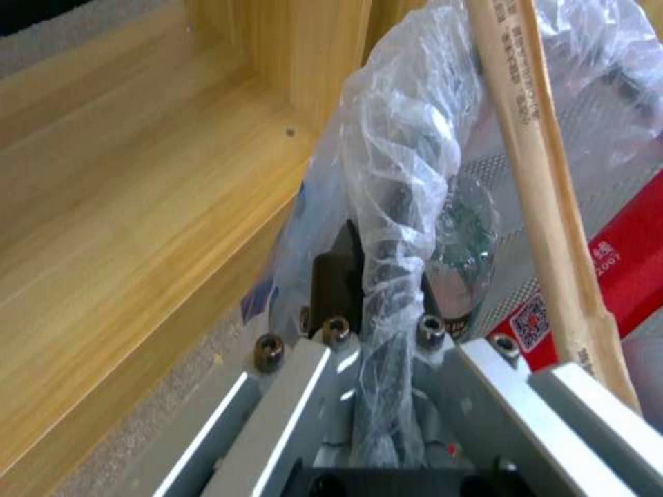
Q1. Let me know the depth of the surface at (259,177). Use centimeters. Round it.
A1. About 46 centimeters from the camera.

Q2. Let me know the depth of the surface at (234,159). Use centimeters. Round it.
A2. Estimated at 47 centimeters.

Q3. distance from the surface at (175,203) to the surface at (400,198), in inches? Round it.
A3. Around 15 inches.

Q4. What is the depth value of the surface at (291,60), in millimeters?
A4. That's 477 millimeters.

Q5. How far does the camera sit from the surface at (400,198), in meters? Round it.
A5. It's roughly 0.11 meters from the lens.

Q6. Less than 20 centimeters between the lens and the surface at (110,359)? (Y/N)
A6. N

